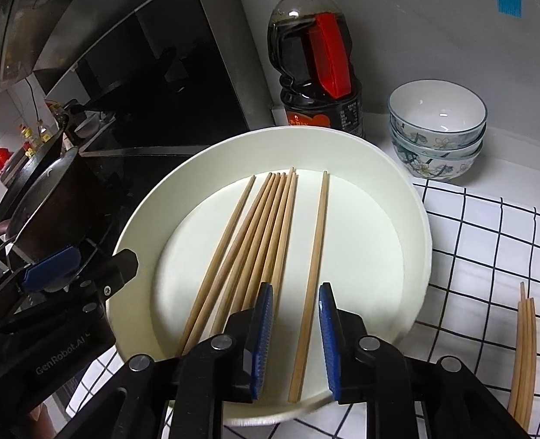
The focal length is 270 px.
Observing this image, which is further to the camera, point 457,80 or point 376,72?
point 376,72

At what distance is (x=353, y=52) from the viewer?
29.9 cm

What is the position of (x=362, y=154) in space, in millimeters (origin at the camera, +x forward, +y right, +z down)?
(245, 89, -64)

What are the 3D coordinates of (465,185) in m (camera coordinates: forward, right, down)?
(0.265, 0.240, -0.045)

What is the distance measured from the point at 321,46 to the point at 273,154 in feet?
0.457

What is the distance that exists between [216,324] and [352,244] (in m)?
0.143

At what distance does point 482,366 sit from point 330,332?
188 mm

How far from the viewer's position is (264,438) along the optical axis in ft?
0.544

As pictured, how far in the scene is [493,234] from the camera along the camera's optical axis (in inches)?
8.04

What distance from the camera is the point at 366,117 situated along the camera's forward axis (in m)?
0.355

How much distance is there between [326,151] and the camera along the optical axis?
28.2cm

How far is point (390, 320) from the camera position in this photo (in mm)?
183

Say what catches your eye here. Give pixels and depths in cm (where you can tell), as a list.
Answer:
- dark sauce bottle (315, 66): 25.1 cm
- white basin (417, 213): 17.4 cm
- checked cloth (510, 248): 19.0 cm
- single chopstick (314, 278)

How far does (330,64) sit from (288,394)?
0.989 ft

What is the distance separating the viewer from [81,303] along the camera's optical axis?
0.319 feet

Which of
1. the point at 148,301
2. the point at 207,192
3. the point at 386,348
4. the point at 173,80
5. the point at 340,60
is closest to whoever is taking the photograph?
the point at 386,348

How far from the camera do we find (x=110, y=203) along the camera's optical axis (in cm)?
38.6

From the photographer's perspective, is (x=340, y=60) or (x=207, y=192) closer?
(x=340, y=60)
